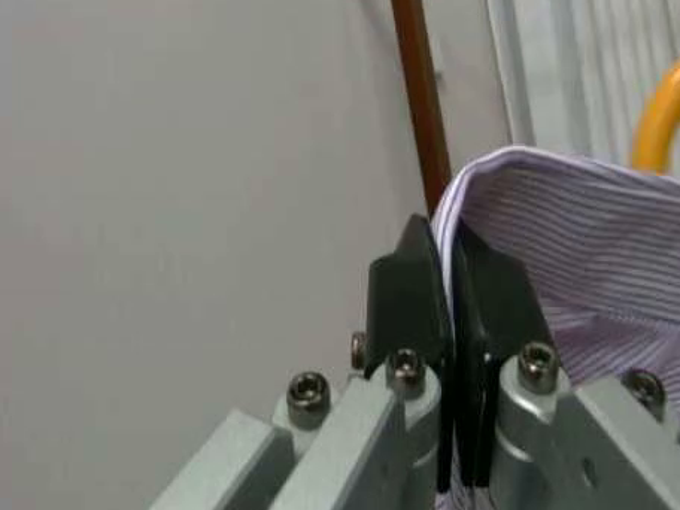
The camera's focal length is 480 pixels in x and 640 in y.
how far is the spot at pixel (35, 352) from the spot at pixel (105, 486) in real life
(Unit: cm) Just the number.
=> 12.1
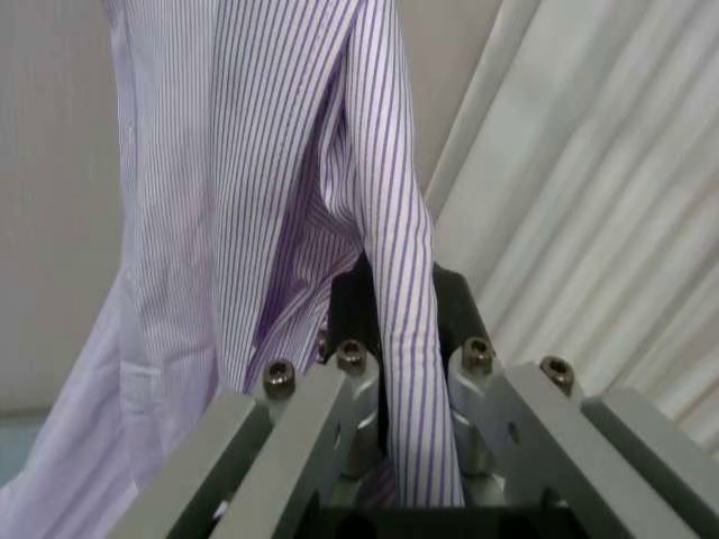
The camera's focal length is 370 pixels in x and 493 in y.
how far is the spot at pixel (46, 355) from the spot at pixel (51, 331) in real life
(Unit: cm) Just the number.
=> 2.8
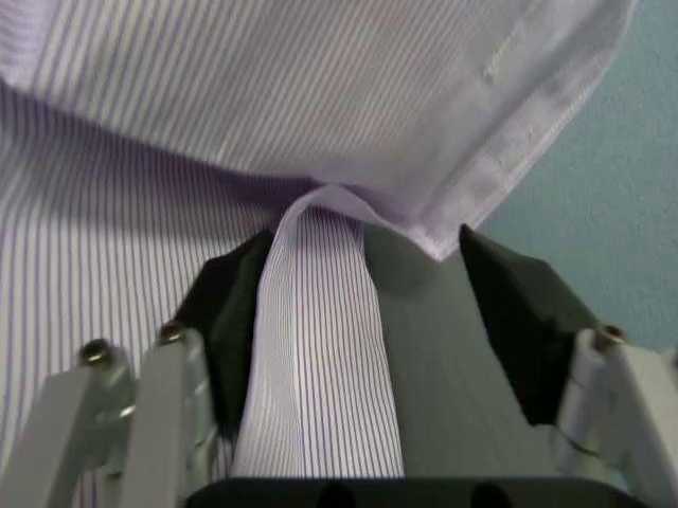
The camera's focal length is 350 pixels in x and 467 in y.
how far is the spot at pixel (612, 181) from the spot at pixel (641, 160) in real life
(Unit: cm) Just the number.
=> 3.1
